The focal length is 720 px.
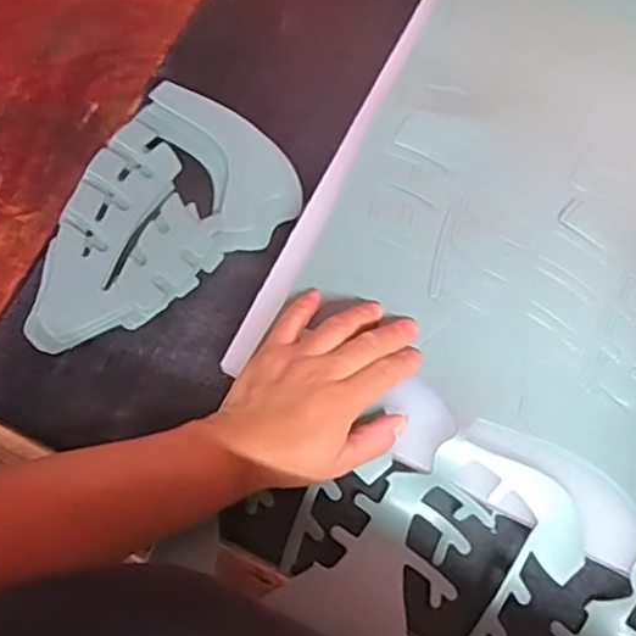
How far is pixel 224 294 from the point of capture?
1.661ft

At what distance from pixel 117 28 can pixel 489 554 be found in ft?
1.56

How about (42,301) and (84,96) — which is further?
(84,96)

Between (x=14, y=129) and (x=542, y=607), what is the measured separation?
0.50m

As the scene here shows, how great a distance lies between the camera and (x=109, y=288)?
496 millimetres

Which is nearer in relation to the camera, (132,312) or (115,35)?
(132,312)

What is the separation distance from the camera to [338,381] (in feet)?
1.41

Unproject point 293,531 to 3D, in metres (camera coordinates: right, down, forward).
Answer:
(-0.016, 0.137, 0.457)

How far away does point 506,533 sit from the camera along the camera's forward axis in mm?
462

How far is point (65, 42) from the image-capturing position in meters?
0.56

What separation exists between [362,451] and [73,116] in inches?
13.22

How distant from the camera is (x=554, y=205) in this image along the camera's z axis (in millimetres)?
495

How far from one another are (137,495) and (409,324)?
0.20 meters

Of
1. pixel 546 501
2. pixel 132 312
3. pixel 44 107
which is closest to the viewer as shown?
pixel 546 501

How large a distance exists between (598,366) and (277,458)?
0.713 ft

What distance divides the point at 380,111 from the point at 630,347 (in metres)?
0.23

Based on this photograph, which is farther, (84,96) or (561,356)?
(84,96)

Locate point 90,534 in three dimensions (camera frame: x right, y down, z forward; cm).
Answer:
(-12.0, 11.5, 38.0)

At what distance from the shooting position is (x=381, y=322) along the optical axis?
1.515ft

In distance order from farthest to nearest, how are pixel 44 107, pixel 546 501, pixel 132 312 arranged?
1. pixel 44 107
2. pixel 132 312
3. pixel 546 501

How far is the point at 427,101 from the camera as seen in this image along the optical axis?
1.704 ft

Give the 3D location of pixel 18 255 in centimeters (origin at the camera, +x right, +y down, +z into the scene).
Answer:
(-21.5, -4.4, 52.0)

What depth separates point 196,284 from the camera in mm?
501
